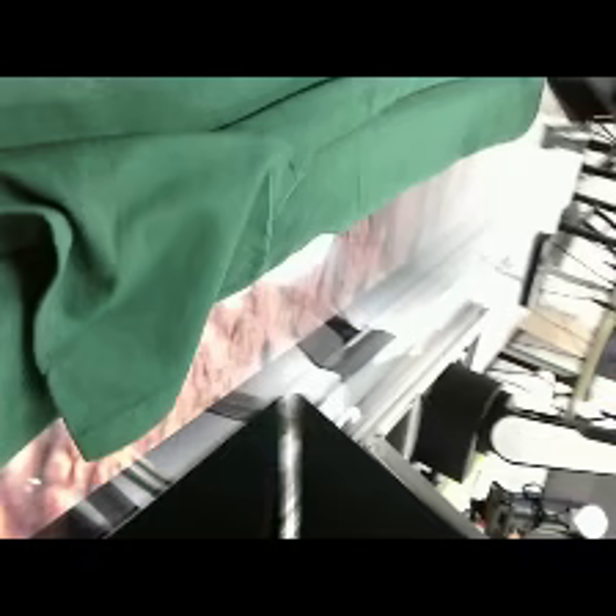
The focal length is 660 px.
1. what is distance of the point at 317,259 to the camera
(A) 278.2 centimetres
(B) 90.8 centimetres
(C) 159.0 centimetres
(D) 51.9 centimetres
(D)
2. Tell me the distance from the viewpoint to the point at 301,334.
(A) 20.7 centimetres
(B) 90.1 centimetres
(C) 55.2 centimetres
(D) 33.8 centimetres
(C)
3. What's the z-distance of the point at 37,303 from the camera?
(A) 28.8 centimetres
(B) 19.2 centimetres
(A)
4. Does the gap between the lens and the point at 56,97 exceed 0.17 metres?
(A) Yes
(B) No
(A)
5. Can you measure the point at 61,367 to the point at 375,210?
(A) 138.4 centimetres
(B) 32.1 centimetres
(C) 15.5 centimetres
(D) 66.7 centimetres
(B)
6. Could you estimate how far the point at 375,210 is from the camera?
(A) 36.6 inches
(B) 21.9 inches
(B)
